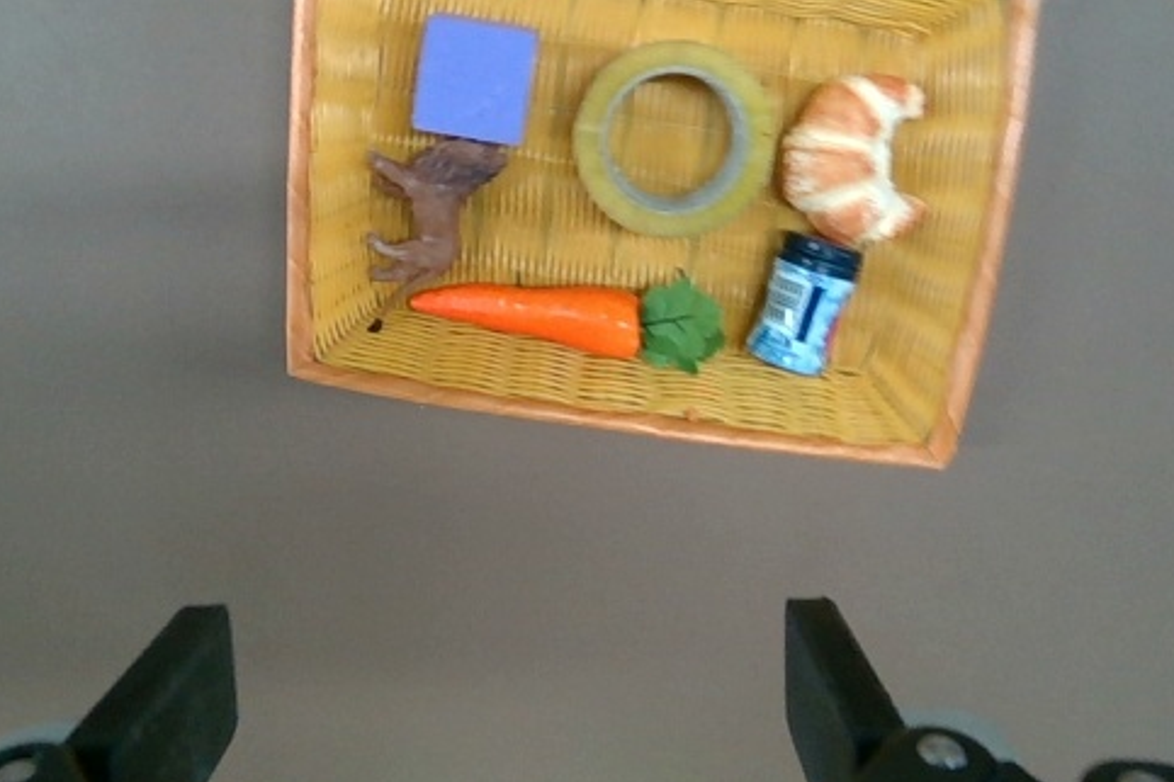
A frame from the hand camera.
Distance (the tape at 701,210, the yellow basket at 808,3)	13.2 centimetres
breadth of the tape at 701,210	11.3 centimetres
